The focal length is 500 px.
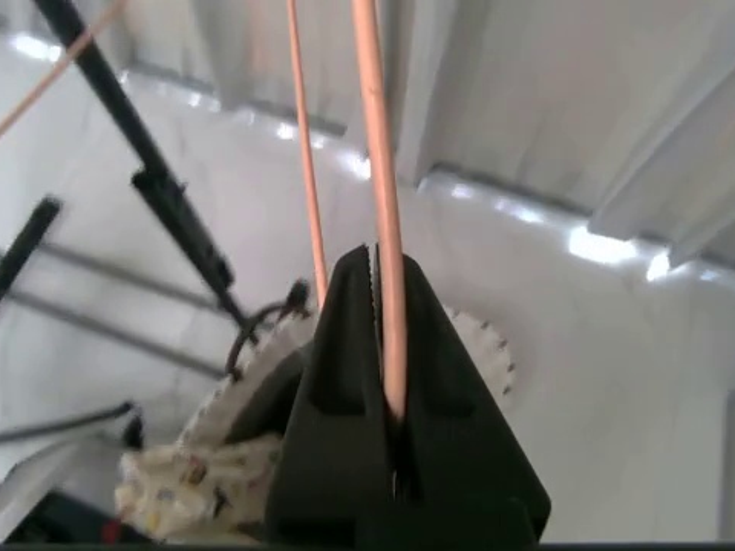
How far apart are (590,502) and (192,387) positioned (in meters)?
0.893

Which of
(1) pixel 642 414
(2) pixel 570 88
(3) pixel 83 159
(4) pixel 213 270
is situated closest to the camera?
(4) pixel 213 270

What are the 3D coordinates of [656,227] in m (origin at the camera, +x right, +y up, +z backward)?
(0.676, 0.114, -1.208)

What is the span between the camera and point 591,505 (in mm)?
1053

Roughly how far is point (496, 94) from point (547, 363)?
61.1 cm

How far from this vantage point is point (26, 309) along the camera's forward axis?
1.165 m

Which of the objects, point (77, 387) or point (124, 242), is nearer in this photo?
point (77, 387)

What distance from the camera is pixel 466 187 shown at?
1.319 meters

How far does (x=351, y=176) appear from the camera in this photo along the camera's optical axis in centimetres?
133.6

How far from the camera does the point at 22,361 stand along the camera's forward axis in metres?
1.117

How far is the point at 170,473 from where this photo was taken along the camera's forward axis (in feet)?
2.036

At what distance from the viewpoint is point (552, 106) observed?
1.050m

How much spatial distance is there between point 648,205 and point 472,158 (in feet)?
1.341

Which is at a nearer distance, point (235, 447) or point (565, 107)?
point (235, 447)

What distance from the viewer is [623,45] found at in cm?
87.2

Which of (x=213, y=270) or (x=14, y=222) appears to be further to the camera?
(x=14, y=222)

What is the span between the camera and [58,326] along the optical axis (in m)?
1.153

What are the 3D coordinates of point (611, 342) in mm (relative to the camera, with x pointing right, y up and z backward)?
(565, -155, -1189)

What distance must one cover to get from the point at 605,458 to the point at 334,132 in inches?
40.34

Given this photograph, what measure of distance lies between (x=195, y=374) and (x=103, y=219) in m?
0.508

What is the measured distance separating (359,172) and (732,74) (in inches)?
31.31

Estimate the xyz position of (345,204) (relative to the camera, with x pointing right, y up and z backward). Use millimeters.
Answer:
(-61, 187, -1304)

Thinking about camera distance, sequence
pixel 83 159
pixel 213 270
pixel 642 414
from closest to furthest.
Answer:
1. pixel 213 270
2. pixel 642 414
3. pixel 83 159
